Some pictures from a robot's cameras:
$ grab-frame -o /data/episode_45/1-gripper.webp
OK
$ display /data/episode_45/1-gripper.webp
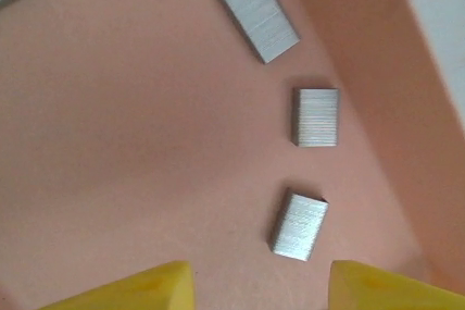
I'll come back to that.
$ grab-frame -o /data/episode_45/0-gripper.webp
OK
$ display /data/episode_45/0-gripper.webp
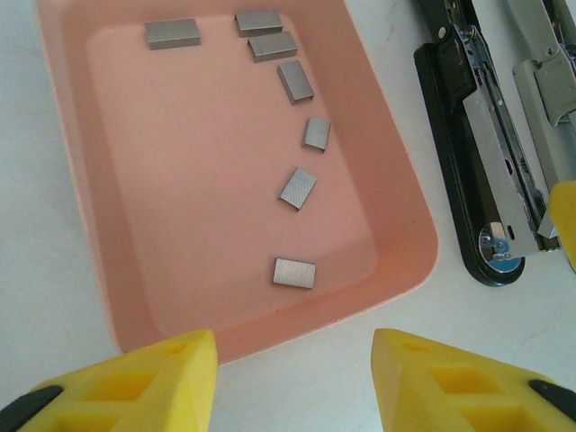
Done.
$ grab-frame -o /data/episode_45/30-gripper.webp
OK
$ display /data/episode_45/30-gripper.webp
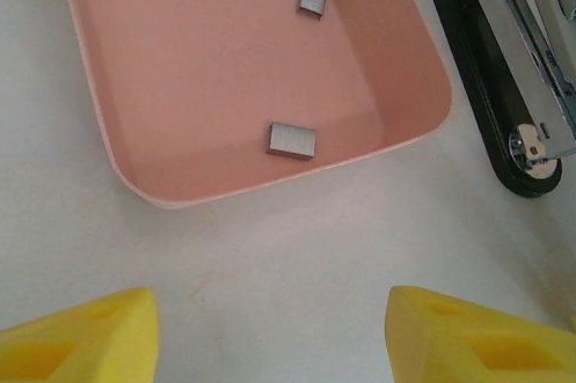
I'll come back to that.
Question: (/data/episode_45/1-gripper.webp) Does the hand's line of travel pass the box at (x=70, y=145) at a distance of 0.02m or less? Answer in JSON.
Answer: {"value": false}

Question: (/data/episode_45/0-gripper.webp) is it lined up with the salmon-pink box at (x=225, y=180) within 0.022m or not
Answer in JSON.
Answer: {"value": false}

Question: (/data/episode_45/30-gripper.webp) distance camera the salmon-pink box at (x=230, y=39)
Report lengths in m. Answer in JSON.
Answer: {"value_m": 0.208}

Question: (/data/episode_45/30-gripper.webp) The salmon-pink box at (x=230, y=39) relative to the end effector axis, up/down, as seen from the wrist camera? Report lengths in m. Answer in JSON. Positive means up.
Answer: {"up_m": 0.024}

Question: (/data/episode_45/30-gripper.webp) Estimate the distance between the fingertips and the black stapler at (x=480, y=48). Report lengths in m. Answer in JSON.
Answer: {"value_m": 0.195}

